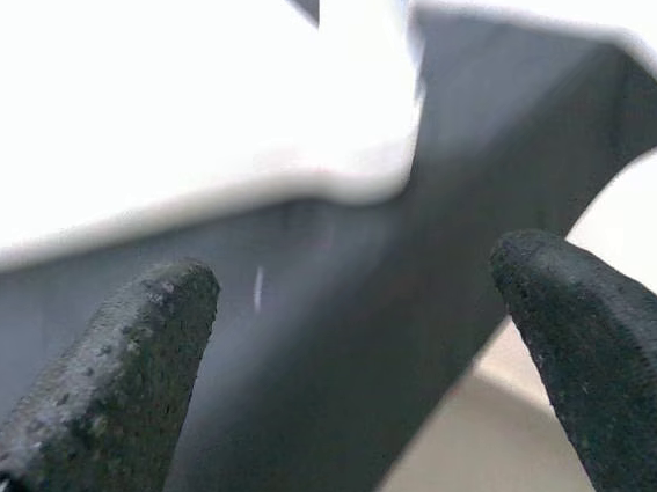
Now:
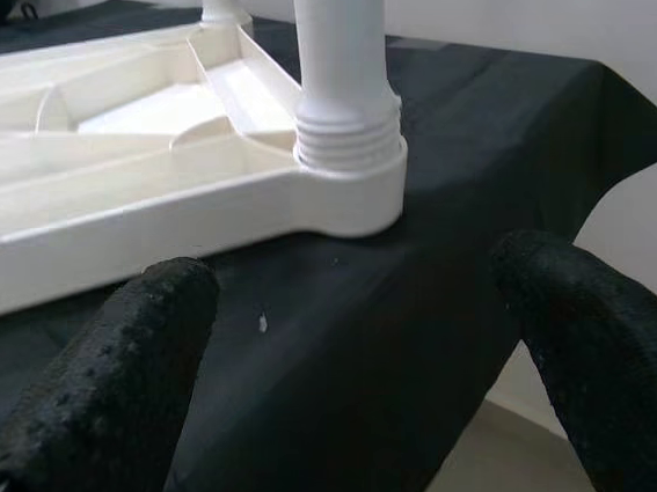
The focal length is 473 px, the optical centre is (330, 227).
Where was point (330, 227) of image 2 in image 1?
[334, 195]
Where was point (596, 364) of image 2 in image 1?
on the gripper
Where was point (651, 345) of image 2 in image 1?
on the gripper
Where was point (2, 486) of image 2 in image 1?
on the gripper
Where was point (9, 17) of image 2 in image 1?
out of view
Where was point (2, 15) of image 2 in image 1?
out of view
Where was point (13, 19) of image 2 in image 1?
out of view
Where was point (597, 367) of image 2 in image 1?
on the gripper
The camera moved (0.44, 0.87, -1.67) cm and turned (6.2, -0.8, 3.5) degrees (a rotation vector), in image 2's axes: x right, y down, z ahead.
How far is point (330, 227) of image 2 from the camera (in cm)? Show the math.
In image 1: (334, 195)
Lens distortion: small
With the camera's turn undone = (334, 195) rotated by (-6.2, 0.8, -3.5) degrees = (340, 246)
Parallax in y = 246 − 227 = 19 px
Pixels from centre = 246 − 227 = 19 px
Depth = (focal length × move down − pixels from centre × move ahead) ÷ parallax = (473 × 0.87 − 19 × (-1.67)) ÷ 19 = (411.51 − (-31.73)) ÷ 19 = 443.24 ÷ 19 = 23.3 cm
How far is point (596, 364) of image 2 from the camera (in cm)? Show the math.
In image 1: it moves with the camera, so can't triangulate
Depth by eye ≈ 7.0 cm
